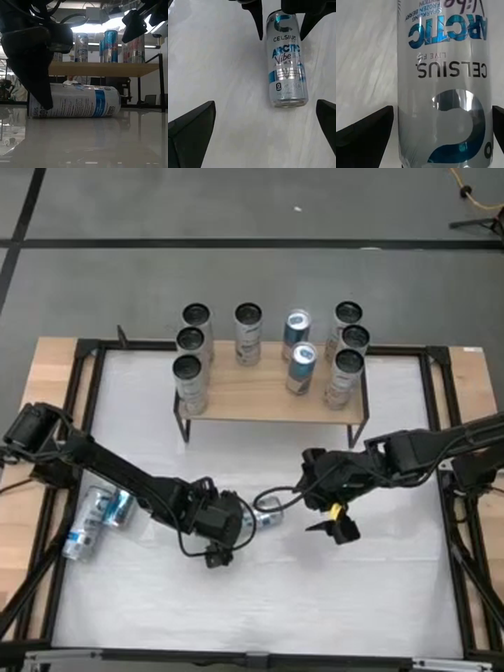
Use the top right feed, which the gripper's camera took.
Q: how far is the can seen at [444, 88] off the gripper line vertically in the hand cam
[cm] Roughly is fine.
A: Looking through the wrist camera, the vertical separation between the gripper's forward line and the can seen at [444, 88] is 3 cm up.
